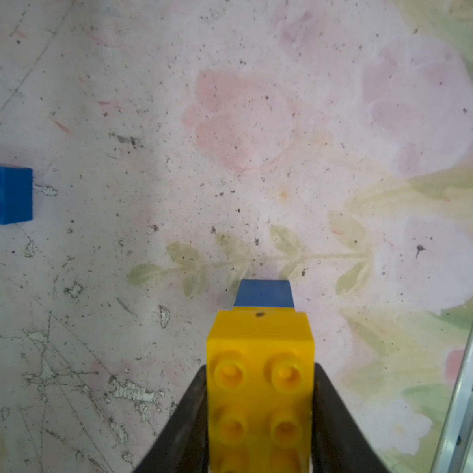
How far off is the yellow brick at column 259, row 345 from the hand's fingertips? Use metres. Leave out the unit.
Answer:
0.027
